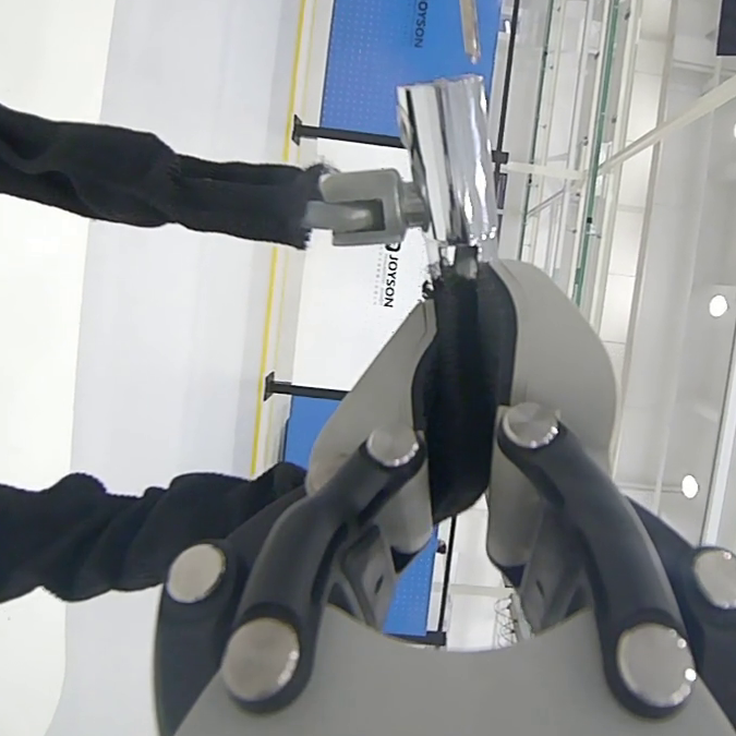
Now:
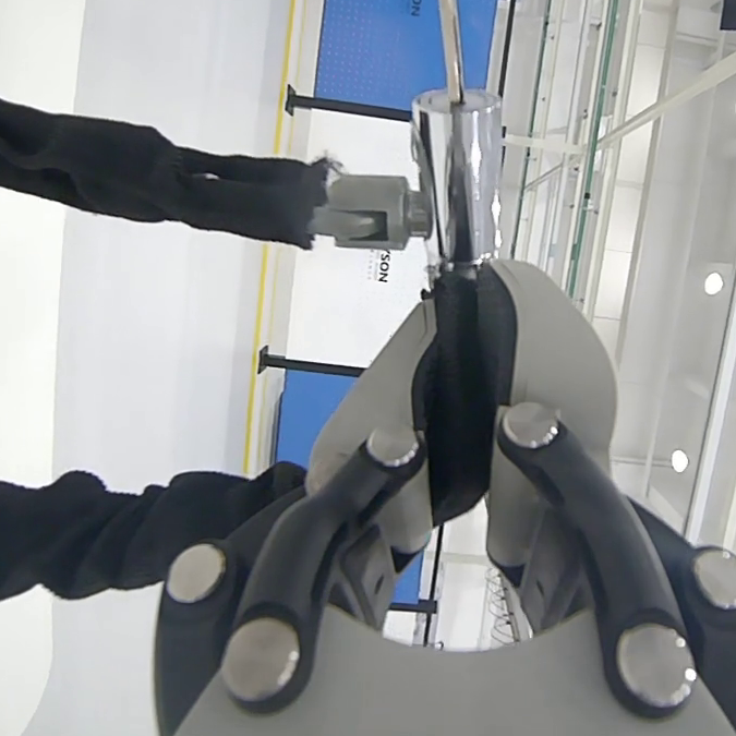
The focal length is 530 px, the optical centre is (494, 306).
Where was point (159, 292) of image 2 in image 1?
[168, 319]
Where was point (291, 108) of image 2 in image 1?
[298, 138]
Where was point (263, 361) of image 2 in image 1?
[269, 387]
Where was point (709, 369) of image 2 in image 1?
[717, 391]
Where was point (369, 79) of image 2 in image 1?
[374, 109]
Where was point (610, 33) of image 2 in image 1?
[607, 62]
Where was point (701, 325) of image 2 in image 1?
[707, 348]
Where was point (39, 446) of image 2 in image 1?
[55, 459]
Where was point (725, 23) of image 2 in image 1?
[721, 49]
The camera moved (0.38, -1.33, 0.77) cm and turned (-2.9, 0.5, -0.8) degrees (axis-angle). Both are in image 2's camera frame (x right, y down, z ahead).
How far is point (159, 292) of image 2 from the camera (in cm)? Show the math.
In image 1: (168, 319)
Lens distortion: too large to triangulate
Depth by eye: about 167.0 cm
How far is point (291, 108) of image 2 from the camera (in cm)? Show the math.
In image 1: (298, 138)
Lens distortion: small
Corrected for the turn = (298, 138) rotated by (2.9, -0.5, 0.8) degrees = (292, 105)
Disparity in y = 105 - 108 = -3 px, too small to triangulate
Depth by eye: about 259.1 cm
